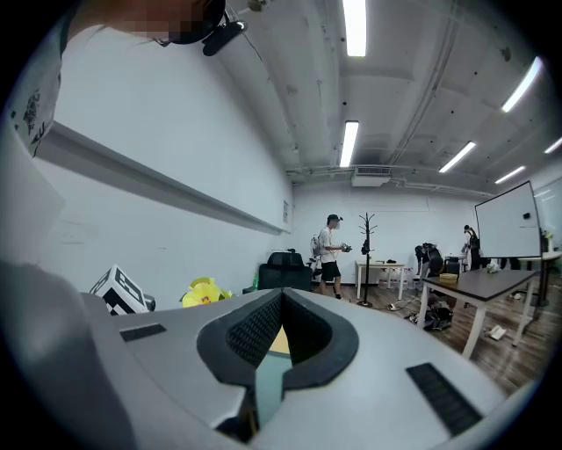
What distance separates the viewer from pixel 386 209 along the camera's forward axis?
3268mm

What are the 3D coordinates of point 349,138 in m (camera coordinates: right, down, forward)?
(1.131, -1.407, 1.838)

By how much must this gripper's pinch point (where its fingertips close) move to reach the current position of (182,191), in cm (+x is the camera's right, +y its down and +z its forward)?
(-86.2, -33.4, 87.9)

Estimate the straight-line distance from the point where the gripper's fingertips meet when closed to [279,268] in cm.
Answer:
122.4

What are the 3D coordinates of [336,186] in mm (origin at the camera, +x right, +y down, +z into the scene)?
(1700, -1129, 3848)

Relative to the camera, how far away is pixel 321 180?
3997mm

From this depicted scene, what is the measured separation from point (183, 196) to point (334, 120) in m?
2.555

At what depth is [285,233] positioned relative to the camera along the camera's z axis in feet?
12.362

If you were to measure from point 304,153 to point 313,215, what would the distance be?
1811mm

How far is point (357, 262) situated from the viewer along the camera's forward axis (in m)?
3.069

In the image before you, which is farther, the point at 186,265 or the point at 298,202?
the point at 298,202

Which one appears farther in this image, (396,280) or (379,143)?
(396,280)

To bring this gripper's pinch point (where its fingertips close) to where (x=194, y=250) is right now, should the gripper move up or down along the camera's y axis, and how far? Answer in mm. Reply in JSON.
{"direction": "down", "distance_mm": 197}

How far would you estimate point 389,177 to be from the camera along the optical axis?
280.0 cm

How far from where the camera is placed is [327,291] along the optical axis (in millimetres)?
3013

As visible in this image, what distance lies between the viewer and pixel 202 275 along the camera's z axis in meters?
1.155

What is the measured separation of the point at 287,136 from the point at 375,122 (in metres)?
1.818

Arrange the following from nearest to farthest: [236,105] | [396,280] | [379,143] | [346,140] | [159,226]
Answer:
1. [159,226]
2. [236,105]
3. [346,140]
4. [379,143]
5. [396,280]

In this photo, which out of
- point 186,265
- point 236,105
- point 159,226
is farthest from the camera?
point 236,105

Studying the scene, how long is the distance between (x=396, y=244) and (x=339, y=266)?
1780 millimetres

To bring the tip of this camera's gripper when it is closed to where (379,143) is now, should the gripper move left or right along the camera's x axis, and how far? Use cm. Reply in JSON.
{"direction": "right", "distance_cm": 232.5}

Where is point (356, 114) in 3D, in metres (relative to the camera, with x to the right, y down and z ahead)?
(1.391, -2.032, 1.874)

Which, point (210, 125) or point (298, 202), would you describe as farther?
point (298, 202)

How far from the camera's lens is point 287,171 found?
3.538 m

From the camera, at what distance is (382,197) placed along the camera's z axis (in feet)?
11.008

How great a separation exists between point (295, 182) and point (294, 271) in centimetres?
346.9

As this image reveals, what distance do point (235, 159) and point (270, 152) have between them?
128.1 cm
